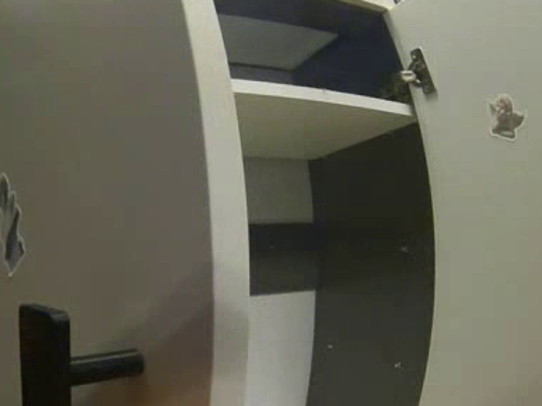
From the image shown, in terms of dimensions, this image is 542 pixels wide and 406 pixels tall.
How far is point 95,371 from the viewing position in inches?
4.66

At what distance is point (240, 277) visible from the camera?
12.1cm

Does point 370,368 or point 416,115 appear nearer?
point 416,115

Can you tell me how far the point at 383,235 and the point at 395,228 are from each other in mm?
27

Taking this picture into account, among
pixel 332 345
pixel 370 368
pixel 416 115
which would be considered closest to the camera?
pixel 416 115

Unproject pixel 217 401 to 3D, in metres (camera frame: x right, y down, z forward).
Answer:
(-0.010, 0.061, 0.113)

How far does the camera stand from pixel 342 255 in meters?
0.643

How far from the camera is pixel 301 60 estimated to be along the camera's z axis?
2.196ft

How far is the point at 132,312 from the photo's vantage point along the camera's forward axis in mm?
135

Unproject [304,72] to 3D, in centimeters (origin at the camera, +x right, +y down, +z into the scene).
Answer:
(6.8, -22.6, 68.4)

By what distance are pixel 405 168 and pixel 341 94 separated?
0.503 feet

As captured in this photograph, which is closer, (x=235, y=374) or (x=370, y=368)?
(x=235, y=374)

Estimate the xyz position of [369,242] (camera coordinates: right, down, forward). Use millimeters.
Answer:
(134, 54, 591)

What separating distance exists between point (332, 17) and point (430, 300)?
365mm

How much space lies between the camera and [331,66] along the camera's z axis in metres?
0.619

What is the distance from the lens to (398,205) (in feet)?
1.763

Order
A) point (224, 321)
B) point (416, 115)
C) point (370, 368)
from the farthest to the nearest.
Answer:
point (370, 368) > point (416, 115) > point (224, 321)

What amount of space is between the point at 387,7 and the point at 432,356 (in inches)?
16.77

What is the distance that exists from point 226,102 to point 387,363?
1.643 ft

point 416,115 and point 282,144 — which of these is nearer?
point 416,115

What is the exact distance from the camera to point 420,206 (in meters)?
0.500

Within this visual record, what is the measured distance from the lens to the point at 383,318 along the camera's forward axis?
0.552 meters

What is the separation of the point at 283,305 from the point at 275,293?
27mm
